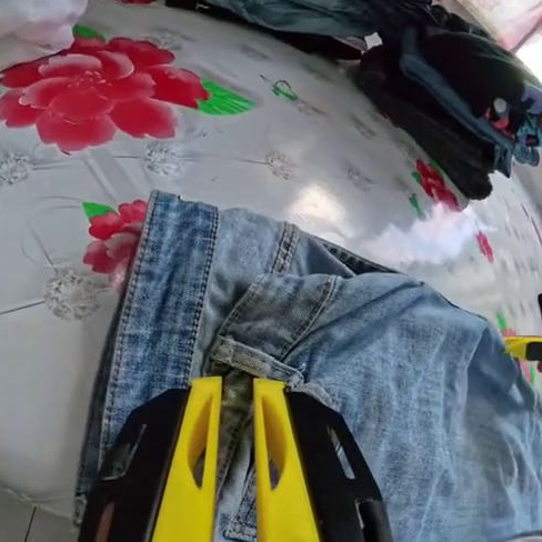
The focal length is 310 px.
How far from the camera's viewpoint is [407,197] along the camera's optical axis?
1.580 ft

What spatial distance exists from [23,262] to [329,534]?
0.223 metres

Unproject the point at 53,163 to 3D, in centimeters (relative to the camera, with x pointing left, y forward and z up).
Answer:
(16.6, 21.5, 9.9)

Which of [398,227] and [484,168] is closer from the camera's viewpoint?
[398,227]

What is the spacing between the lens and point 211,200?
0.272 m

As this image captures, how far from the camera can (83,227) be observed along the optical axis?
20.4 cm

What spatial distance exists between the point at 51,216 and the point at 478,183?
79.0 centimetres

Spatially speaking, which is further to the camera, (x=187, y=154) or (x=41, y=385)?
(x=187, y=154)

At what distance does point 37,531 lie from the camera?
1.766 feet

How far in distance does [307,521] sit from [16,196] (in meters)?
0.266

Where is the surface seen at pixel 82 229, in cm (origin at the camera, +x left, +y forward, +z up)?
(13.0, 20.3, 3.8)

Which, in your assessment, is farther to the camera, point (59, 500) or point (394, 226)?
point (394, 226)

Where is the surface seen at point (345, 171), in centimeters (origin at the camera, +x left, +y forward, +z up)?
(-9.6, 40.7, 13.3)

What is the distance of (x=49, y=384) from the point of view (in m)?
0.146

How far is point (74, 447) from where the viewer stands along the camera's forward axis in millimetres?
138

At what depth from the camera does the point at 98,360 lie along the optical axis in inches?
6.52

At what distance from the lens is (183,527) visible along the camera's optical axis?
5.2 cm

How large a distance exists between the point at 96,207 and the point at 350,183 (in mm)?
297

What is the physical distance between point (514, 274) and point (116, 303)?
0.954 m

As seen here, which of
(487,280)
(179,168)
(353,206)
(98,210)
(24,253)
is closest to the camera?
(24,253)

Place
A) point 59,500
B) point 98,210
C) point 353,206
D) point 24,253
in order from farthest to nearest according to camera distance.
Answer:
1. point 353,206
2. point 98,210
3. point 24,253
4. point 59,500

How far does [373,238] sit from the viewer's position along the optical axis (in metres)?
0.377

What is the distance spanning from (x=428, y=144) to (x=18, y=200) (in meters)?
0.706
